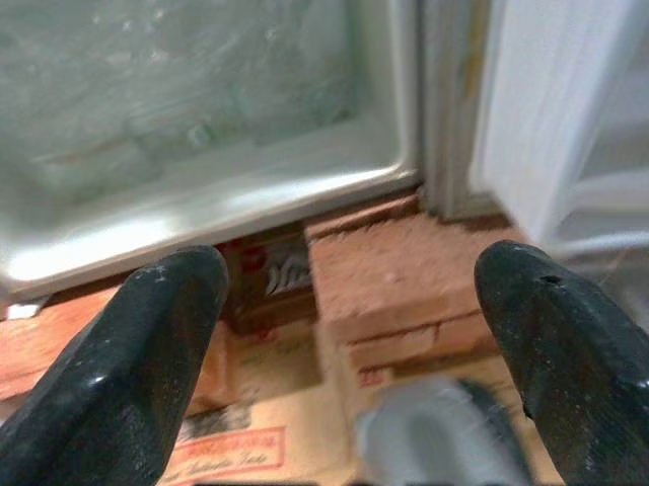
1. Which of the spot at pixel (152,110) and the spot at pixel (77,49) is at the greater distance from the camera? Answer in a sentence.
Measured from the camera, the farther of the spot at pixel (152,110) and the spot at pixel (77,49) is the spot at pixel (152,110).
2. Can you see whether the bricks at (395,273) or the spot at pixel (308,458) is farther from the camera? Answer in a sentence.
For the bricks at (395,273) versus the spot at pixel (308,458), the deeper object is the spot at pixel (308,458).
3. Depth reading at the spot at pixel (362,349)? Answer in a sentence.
Relative to the camera, the spot at pixel (362,349) sits at a depth of 40.5 centimetres.
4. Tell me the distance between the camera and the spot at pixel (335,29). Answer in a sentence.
In camera coordinates, the spot at pixel (335,29) has a depth of 36.5 centimetres.
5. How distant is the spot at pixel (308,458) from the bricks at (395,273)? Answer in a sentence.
Going straight from the bricks at (395,273) to the spot at pixel (308,458) covers 26.3 centimetres.
